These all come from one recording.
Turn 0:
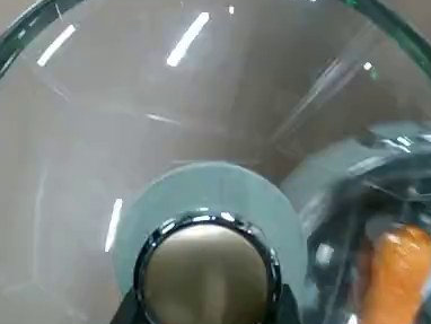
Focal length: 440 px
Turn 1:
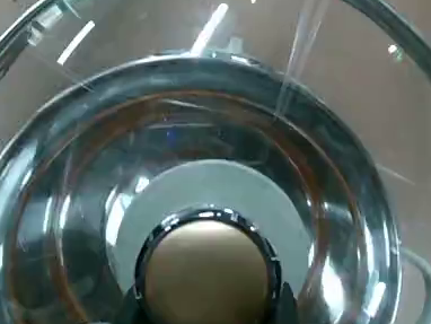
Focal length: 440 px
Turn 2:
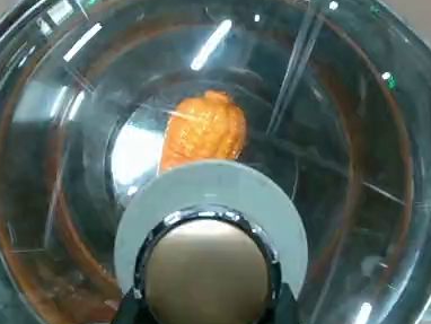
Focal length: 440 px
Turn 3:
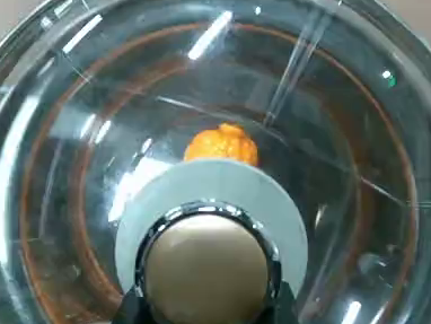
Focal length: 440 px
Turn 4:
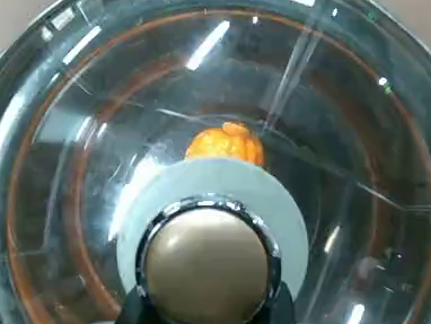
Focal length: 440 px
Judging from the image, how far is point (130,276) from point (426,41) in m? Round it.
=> approximately 0.28 m
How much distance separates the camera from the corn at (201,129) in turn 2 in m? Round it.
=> approximately 0.24 m
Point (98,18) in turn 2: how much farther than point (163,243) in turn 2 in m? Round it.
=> approximately 0.06 m
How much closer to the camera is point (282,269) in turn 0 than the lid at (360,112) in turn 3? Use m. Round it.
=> 0.05 m
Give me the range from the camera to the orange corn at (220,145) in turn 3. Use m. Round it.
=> approximately 0.23 m
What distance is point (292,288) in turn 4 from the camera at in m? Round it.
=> approximately 0.15 m
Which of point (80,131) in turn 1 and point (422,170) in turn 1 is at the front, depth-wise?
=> point (80,131) in turn 1
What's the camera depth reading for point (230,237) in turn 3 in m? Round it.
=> approximately 0.13 m
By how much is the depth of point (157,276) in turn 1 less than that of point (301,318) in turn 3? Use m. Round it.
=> 0.08 m
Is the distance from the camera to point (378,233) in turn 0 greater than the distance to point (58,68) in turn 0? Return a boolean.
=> true
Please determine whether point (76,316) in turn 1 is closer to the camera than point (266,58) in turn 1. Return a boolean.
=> true
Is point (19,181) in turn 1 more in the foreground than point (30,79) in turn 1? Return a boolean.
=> true
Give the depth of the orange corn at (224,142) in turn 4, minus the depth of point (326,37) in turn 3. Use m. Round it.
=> 0.03 m
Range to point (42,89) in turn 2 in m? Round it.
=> approximately 0.20 m
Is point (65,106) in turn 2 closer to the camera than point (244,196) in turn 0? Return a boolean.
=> false
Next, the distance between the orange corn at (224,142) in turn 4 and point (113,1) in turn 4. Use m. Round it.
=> approximately 0.09 m
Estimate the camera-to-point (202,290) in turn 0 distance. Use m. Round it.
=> approximately 0.13 m
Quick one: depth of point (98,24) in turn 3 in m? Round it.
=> approximately 0.19 m
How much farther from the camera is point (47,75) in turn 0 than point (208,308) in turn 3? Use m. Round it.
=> 0.09 m
